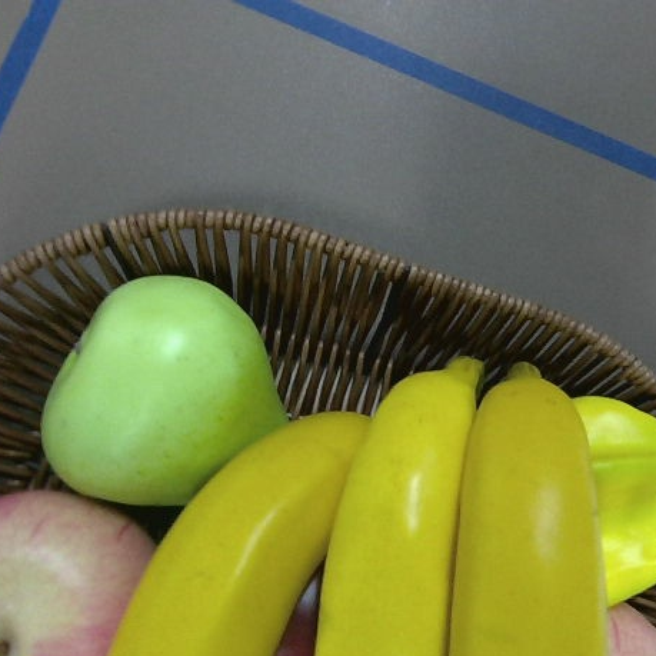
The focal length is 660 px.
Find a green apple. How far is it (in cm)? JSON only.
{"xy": [165, 389], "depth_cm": 18.4}
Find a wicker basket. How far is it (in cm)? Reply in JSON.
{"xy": [352, 317], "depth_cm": 24.5}
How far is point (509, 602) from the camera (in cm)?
11.3
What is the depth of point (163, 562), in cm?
13.5
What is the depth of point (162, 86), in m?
0.26
